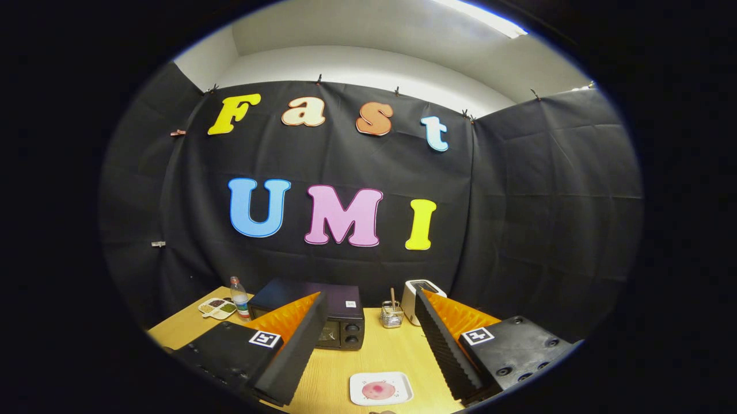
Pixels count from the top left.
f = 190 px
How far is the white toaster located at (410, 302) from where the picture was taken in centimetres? 71.4 cm
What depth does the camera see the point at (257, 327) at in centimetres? 7.0 cm
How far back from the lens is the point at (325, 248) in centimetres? 80.4 cm
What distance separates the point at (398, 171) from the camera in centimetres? 89.8 cm
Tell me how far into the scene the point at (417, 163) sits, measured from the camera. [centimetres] 92.9 cm
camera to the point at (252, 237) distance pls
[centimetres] 72.2 cm
